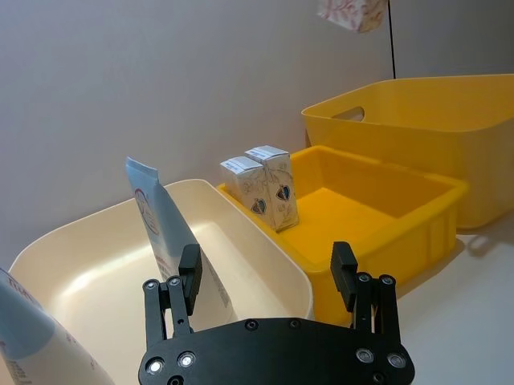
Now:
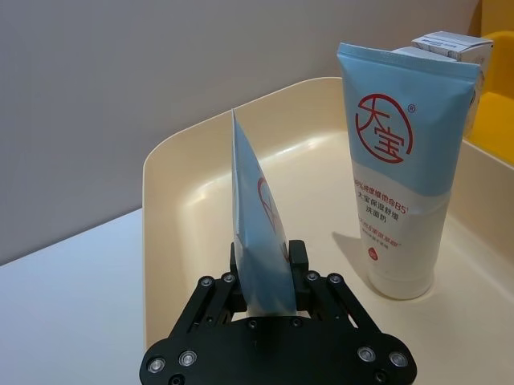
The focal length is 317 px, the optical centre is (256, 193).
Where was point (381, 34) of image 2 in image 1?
[236, 147]
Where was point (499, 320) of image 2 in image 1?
hidden
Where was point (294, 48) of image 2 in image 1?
[163, 159]
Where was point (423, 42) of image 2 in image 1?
[250, 153]
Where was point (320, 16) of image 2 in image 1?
[181, 136]
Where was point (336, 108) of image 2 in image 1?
[202, 204]
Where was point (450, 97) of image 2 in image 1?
[153, 188]
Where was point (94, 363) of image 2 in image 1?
out of view
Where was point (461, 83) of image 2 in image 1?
[153, 180]
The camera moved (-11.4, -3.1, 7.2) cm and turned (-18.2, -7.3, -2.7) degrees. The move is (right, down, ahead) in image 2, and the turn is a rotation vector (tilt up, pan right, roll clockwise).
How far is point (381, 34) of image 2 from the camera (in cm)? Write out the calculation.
Same point in image 1: (236, 147)
Lens distortion: small
Without the rotation = (236, 147) rotated by (18.2, 7.3, 2.7) degrees = (282, 35)
Parallax in x = 282 - 381 = -99 px
Pixels from centre = 282 - 256 = 26 px
Depth = (focal length · move right - pixels from centre · move ahead) / parallax = (317 · (-11.4) - 26 · 7.2) / (-99) = (-3613.8 - 187.2) / (-99) = -3801 / (-99) = 38.4 cm
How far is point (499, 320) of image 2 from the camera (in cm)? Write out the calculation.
Same point in image 1: hidden, so can't triangulate
Estimated depth ≈ 20.6 cm
